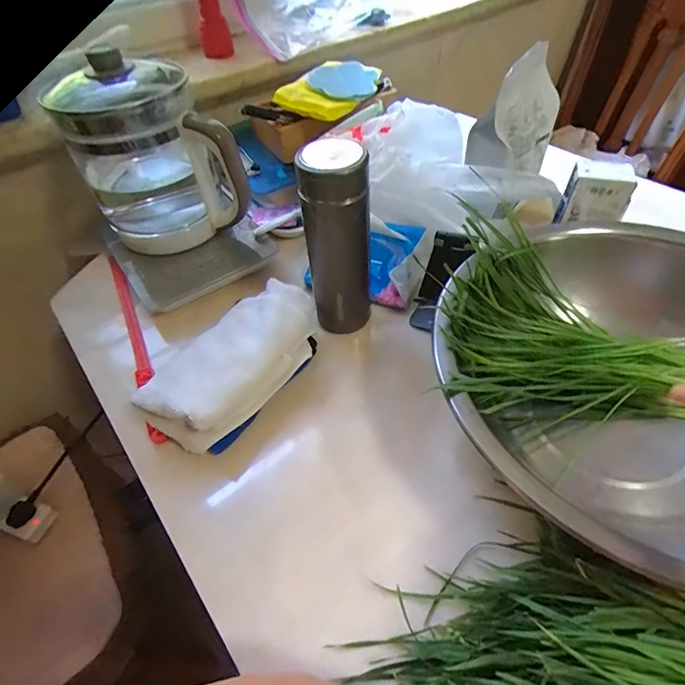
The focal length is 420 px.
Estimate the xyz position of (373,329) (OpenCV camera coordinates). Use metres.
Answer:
(0.037, -0.016, 0.491)

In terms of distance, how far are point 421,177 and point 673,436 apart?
1.181 ft

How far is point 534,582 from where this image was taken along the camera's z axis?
0.291 m

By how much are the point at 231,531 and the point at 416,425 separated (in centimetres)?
19.6

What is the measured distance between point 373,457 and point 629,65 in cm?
127.5

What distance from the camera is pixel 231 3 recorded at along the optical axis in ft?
2.306

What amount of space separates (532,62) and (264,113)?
36.0cm

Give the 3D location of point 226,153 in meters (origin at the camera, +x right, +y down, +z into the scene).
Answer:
(-0.136, -0.219, 0.485)

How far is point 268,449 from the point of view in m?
0.406

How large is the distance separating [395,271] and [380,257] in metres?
0.038

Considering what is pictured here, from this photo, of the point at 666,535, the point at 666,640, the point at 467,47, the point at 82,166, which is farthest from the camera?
the point at 467,47

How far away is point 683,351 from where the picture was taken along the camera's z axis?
1.287 feet

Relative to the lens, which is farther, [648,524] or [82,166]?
[82,166]

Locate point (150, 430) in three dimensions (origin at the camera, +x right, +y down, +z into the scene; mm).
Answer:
(-179, 82, 390)

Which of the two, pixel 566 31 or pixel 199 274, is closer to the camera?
pixel 199 274

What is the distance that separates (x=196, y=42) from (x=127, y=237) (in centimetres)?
45.6

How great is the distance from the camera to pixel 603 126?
1151mm

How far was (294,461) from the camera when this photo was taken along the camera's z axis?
39.2cm

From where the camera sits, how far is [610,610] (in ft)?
0.855

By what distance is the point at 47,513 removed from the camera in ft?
2.155

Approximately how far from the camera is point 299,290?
1.468 feet

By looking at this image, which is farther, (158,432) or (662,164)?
(662,164)

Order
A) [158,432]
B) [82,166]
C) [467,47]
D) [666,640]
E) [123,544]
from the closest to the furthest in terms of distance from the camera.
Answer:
[666,640]
[158,432]
[82,166]
[123,544]
[467,47]
